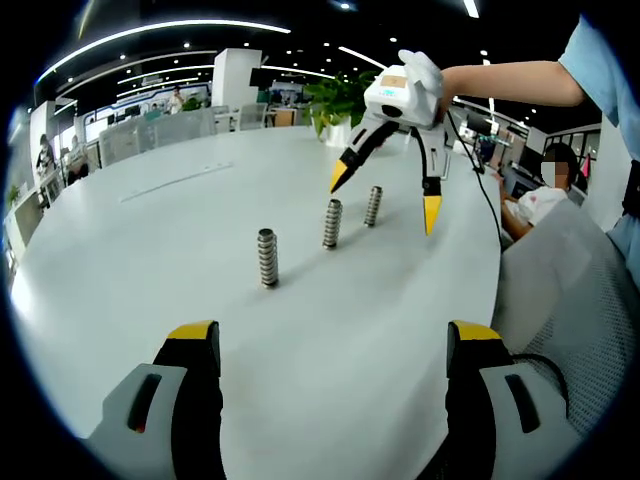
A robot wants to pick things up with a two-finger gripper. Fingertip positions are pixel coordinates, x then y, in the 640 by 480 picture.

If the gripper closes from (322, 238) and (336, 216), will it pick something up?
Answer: Yes

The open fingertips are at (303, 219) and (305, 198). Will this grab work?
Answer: No

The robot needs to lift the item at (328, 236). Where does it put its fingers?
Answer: [[308, 232], [354, 222]]

